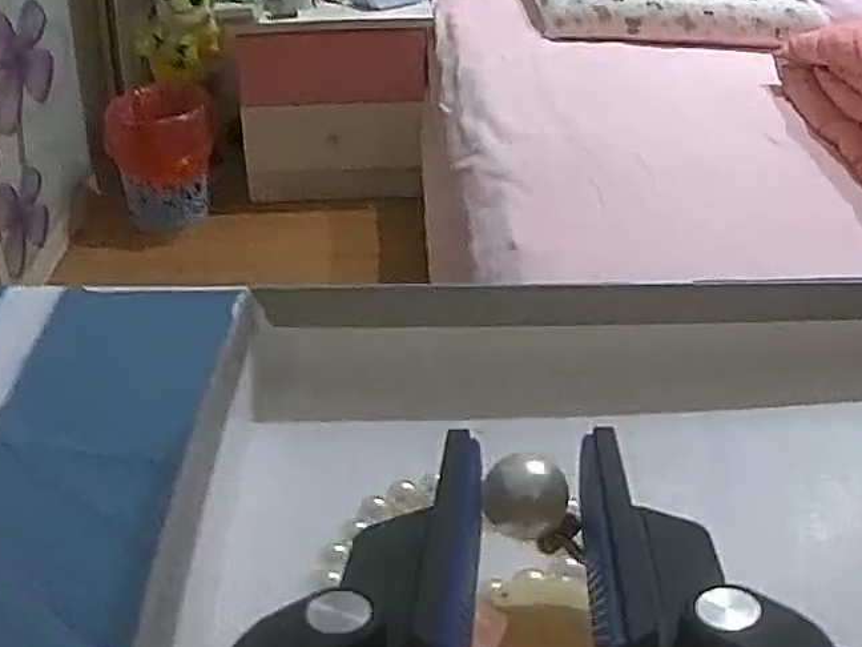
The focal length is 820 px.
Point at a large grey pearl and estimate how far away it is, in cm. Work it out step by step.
Location: (522, 490)
Endpoints: (525, 453), (525, 541)
Size in the image = 541 - 453 = 88 px
True size ≈ 1.3 cm
Depth = focal length · true size / size in the image = 820 · 1.3 / 88 = 12.1 cm
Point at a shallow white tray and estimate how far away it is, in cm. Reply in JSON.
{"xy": [833, 424], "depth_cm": 25.6}
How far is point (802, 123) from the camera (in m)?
1.37
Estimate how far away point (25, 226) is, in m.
1.48
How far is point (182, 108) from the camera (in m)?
1.80
